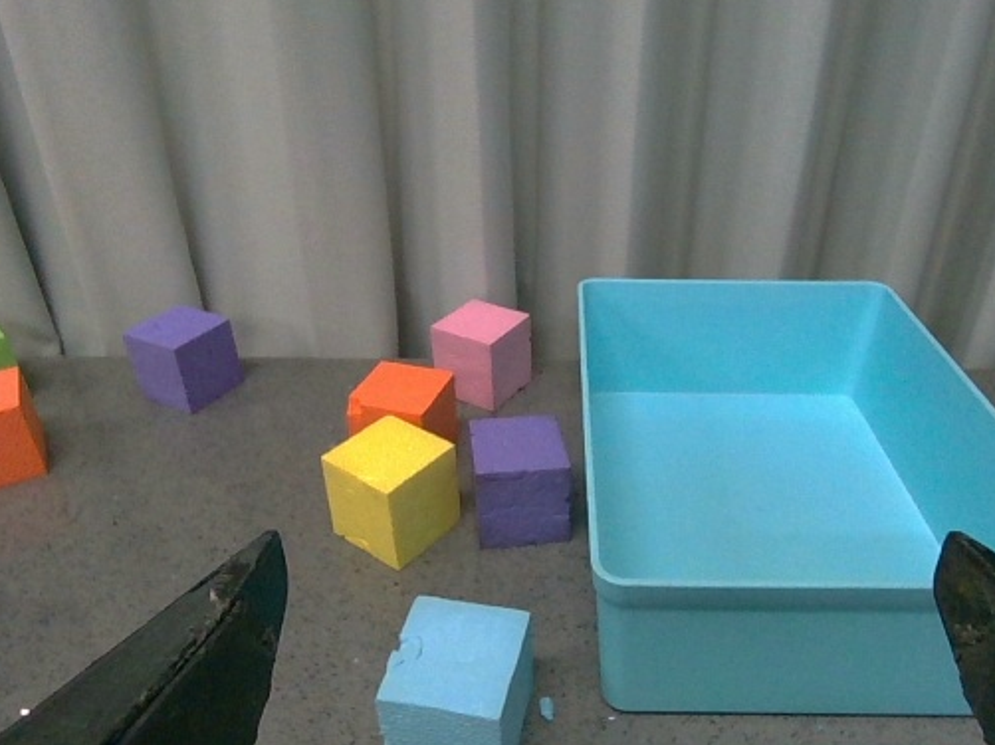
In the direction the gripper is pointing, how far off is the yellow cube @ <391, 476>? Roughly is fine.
30 cm in the pointing direction.
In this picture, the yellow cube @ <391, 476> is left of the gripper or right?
Pretty sure it's left.
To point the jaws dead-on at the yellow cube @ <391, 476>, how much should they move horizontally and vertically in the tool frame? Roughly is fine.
Move 9 cm left and 22 cm down.
